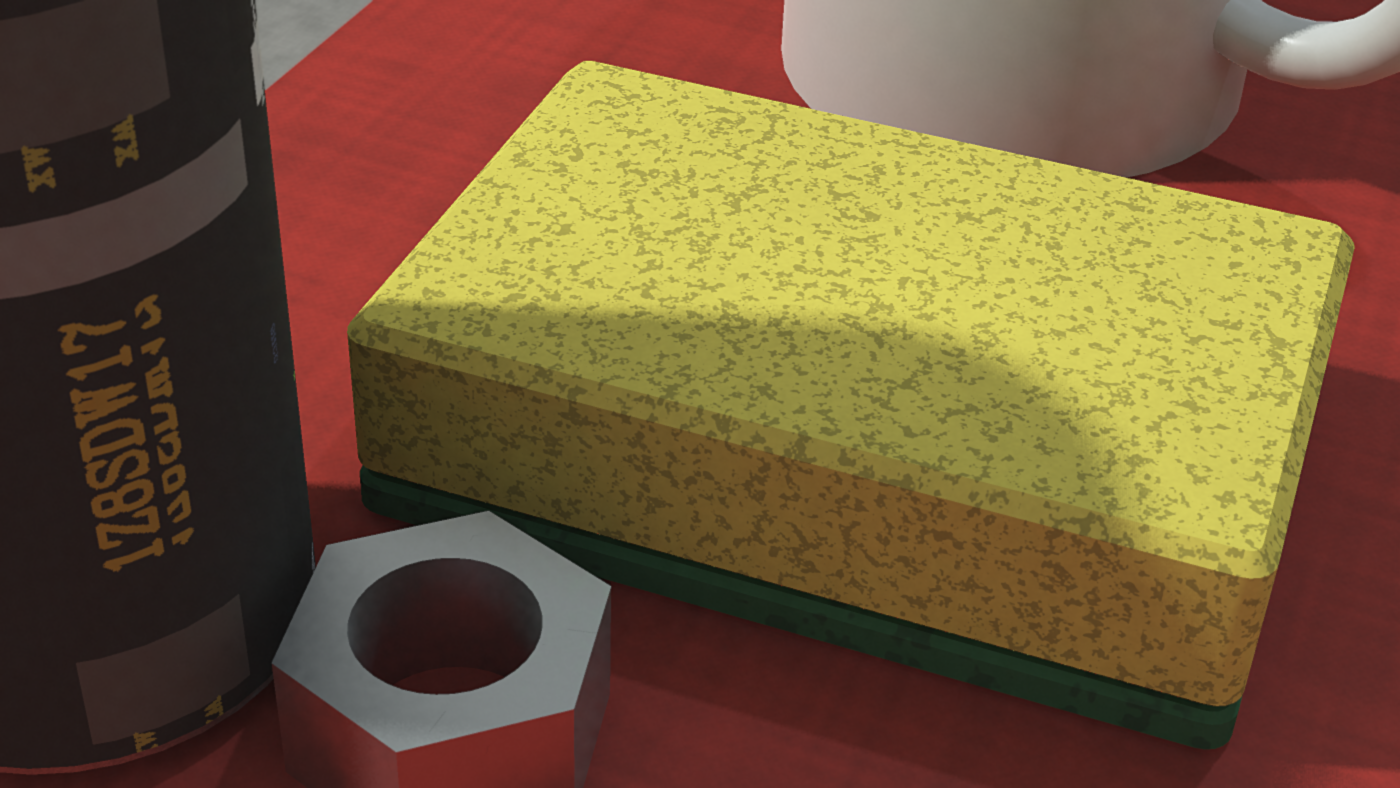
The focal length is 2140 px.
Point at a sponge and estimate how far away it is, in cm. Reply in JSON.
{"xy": [866, 389], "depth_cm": 24.1}
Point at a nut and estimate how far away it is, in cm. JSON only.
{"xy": [437, 622], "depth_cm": 24.1}
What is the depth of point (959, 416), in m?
0.238
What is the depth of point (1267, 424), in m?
0.239
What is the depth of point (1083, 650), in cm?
23.6
